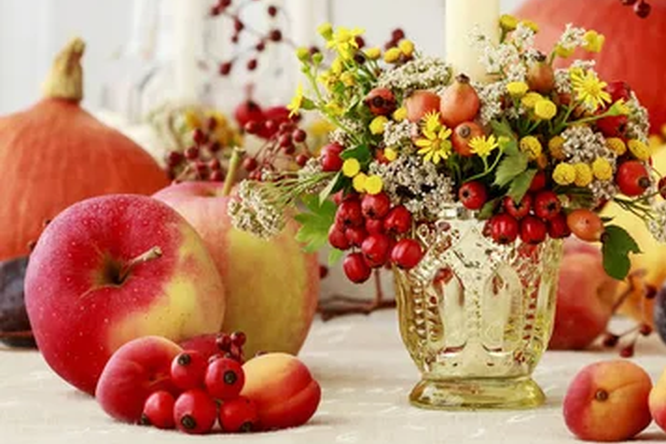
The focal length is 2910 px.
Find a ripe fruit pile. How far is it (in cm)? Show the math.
Location: (206, 387)
Endpoints: (99, 379), (319, 394)
Apparent size = sqrt((319 - 99)^2 + (394 - 379)^2) = 221 px
Physical size ≈ 8.1 cm
Distance = focal length * physical size / apparent size = 2910 * 8.1 / 221 = 106.7 cm
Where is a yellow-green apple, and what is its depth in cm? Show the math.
Location: (118, 282)
Endpoints: (30, 319), (204, 245)
Apparent size = sqrt((204 - 30)^2 + (319 - 245)^2) = 189 px
Physical size ≈ 7.3 cm
Distance = focal length * physical size / apparent size = 2910 * 7.3 / 189 = 112.4 cm
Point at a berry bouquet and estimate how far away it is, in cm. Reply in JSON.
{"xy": [469, 191], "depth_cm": 106.7}
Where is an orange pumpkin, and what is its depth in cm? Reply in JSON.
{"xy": [644, 47], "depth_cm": 152.2}
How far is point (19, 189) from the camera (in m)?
1.346
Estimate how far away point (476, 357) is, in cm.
110.3
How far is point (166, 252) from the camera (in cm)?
112.6
